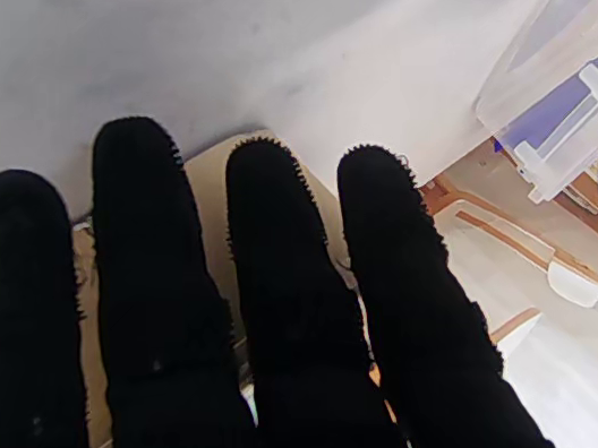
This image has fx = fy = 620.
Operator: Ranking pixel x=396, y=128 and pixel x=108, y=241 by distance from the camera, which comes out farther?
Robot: Pixel x=396, y=128
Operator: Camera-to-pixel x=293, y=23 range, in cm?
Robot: 15.0 cm
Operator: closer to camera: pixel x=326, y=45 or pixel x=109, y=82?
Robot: Pixel x=109, y=82
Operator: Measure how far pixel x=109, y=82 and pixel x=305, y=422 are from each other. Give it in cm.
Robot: 7.7 cm
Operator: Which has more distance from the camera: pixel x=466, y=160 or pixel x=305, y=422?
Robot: Pixel x=466, y=160
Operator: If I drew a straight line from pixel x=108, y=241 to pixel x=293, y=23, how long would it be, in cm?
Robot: 7.5 cm
